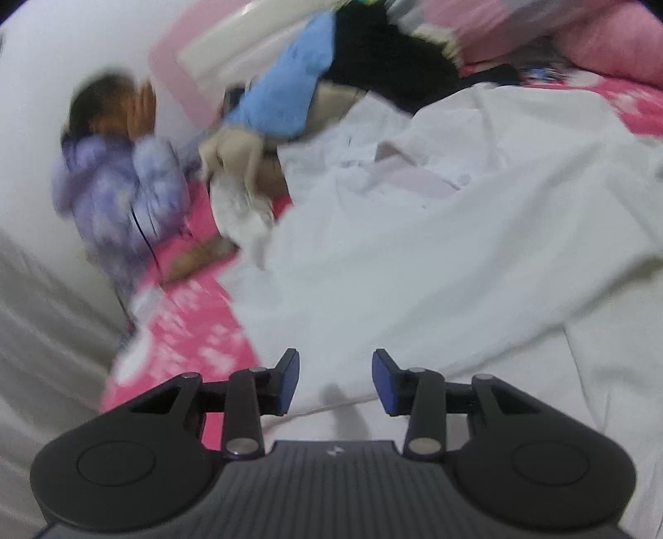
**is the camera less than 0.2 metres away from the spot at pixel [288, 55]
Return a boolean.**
False

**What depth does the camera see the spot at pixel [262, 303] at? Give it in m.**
0.276 metres.

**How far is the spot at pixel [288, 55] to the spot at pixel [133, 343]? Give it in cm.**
46.6 centimetres.

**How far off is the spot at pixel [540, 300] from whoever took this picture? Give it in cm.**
15.5 centimetres.

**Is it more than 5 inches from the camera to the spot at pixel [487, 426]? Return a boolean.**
False

